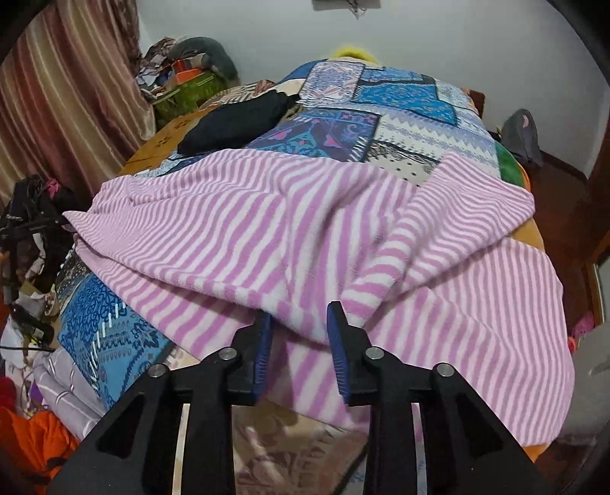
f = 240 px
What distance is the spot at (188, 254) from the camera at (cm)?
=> roughly 16.5 cm
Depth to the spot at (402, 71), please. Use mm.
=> roughly 534 mm
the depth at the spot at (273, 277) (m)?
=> roughly 0.142 m
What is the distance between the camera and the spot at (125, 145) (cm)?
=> roughly 127.0 cm
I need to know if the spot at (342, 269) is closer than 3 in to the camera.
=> no
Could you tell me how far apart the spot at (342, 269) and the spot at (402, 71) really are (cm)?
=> roughly 78.0 cm
